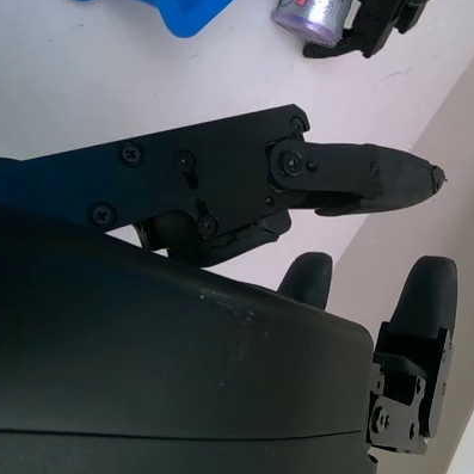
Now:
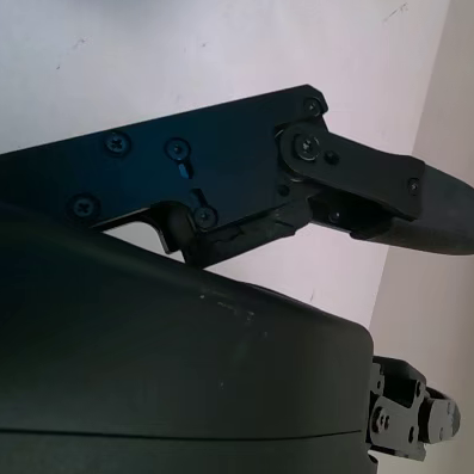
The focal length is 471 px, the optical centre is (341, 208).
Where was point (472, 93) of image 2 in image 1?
[456, 166]
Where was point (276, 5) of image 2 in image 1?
[276, 39]
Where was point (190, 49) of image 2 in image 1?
[177, 56]
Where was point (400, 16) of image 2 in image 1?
[401, 78]
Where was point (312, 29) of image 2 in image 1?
[305, 68]
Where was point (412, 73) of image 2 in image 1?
[398, 132]
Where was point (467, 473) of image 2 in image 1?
out of view
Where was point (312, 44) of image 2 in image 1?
[301, 81]
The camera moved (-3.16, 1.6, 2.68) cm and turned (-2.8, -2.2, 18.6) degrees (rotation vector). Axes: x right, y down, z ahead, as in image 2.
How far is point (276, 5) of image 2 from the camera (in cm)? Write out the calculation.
In image 1: (276, 39)
Lens distortion: small
Without the rotation = (276, 39) rotated by (2.8, 2.2, -18.6) degrees = (238, 41)
Shift in x = 238 - 276 = -38 px
Pixels from centre = 238 - 341 = -103 px
Depth = (focal length × move right - pixels from centre × move ahead) / shift = (471 × (-3.16) - (-103) × 2.68) / (-38) = (-1488.36 - (-276.04)) / (-38) = -1212.32 / (-38) = 31.9 cm
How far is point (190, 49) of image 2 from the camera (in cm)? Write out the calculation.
In image 1: (177, 56)
Lens distortion: small
Without the rotation = (177, 56) rotated by (2.8, 2.2, -18.6) degrees = (151, 91)
Shift in y = 91 - 49 = 42 px
Pixels from centre = 91 - 208 = -117 px
Depth = (focal length × move down - pixels from centre × move ahead) / shift = (471 × 1.6 - (-117) × 2.68) / 42 = (753.6 - (-313.56)) / 42 = 1067.16 / 42 = 25.4 cm
